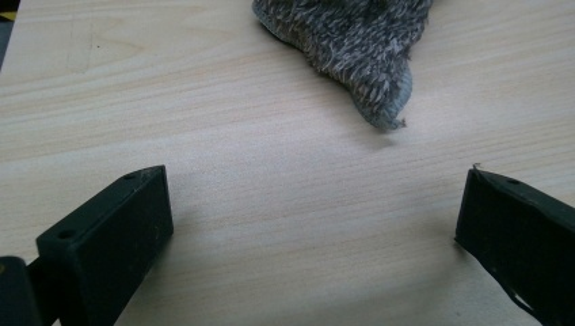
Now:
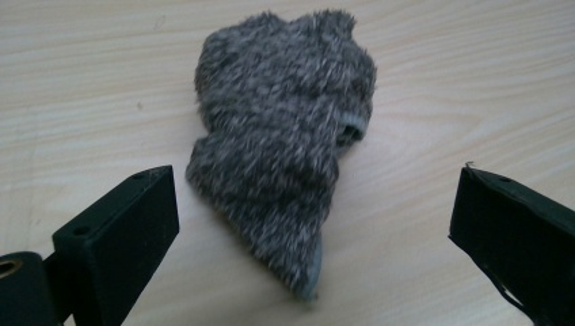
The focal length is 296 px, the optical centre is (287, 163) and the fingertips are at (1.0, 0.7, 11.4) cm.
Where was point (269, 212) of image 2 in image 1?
[351, 27]
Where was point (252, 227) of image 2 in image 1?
[332, 40]
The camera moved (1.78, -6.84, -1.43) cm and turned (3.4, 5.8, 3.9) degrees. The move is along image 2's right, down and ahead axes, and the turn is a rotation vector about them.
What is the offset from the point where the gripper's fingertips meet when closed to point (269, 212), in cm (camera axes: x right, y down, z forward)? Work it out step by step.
Match in image 1: (351, 27)
Lens distortion: small
Corrected for the turn = (351, 27) rotated by (-3.4, -5.8, -3.9) degrees = (311, 47)
Shift in y = 47 − 212 = -165 px
Pixels from centre = 47 − 163 = -116 px
Depth = (focal length × move down − pixels from centre × move ahead) ÷ shift = (296 × (-6.84) − (-116) × (-1.43)) ÷ (-165) = (-2024.64 − 165.88) ÷ (-165) = -2190.52 ÷ (-165) = 13.3 cm
Right of the camera = (x − centre x) × depth ÷ focal length = (269 − 287) × 13.3 ÷ 296 = -0.8 cm
Down from the camera = (y − centre y) × depth ÷ focal length = (212 − 163) × 13.3 ÷ 296 = 2.2 cm
Offset = (right, down, depth) − fingertips = (-0.8, 2.2, 13.3) − (1.0, 0.7, 11.4) = (-1.8, 1.5, 1.9) cm
Between the fingers? no
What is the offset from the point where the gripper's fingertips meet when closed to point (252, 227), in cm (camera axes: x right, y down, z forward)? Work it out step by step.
Match in image 1: (332, 40)
Lens distortion: small
Corrected for the turn = (332, 40) rotated by (-3.4, -5.8, -3.9) degrees = (293, 59)
Shift in y = 59 − 227 = -168 px
Pixels from centre = 59 − 163 = -104 px
Depth = (focal length × move down − pixels from centre × move ahead) ÷ shift = (296 × (-6.84) − (-104) × (-1.43)) ÷ (-168) = (-2024.64 − 148.72) ÷ (-168) = -2173.36 ÷ (-168) = 12.9 cm
Right of the camera = (x − centre x) × depth ÷ focal length = (252 − 287) × 12.9 ÷ 296 = -1.5 cm
Down from the camera = (y − centre y) × depth ÷ focal length = (227 − 163) × 12.9 ÷ 296 = 2.8 cm
Offset = (right, down, depth) − fingertips = (-1.5, 2.8, 12.9) − (1.0, 0.7, 11.4) = (-2.5, 2.1, 1.5) cm
Between the fingers? no
